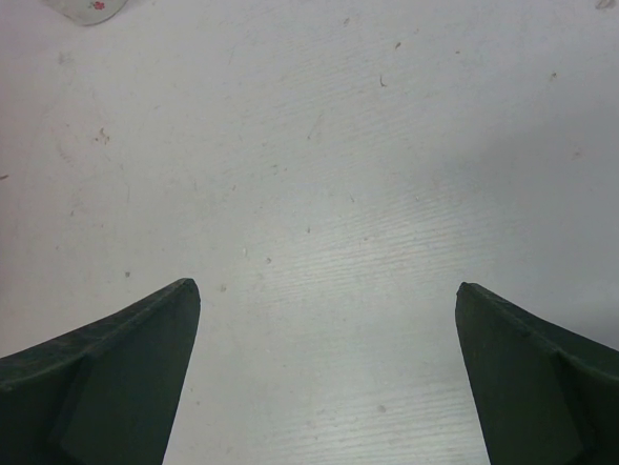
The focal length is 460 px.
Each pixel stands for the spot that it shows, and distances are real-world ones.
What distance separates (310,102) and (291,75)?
0.094 feet

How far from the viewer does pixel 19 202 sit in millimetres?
446

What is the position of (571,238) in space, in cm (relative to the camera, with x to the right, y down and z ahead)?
(15.8, 0.3, 26.5)

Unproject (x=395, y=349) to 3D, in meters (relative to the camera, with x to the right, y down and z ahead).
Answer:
(0.057, 0.077, 0.298)

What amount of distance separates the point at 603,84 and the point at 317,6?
0.208 meters

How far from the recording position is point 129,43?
0.415 m

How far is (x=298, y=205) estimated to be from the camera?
1.103ft

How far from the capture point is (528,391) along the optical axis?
0.303 ft

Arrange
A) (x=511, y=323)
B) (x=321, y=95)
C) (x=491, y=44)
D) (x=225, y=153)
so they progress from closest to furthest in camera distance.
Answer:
(x=511, y=323) → (x=491, y=44) → (x=321, y=95) → (x=225, y=153)

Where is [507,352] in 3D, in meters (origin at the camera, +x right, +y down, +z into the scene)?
(0.046, 0.028, 0.103)

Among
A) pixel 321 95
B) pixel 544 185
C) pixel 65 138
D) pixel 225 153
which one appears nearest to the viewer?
pixel 544 185

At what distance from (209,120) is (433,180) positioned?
0.615 ft

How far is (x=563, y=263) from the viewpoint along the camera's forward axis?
26.5 centimetres

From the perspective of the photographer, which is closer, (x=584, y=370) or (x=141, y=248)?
(x=584, y=370)

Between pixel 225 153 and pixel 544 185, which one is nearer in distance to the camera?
pixel 544 185

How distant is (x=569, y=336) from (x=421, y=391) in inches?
8.31

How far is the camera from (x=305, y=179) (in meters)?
0.336

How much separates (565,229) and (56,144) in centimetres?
43.4

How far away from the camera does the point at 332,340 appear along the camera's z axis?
1.035ft

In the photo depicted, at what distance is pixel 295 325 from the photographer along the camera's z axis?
0.327 meters

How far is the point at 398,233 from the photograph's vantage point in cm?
30.6

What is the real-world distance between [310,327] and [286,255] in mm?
55

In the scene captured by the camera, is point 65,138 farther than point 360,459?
Yes
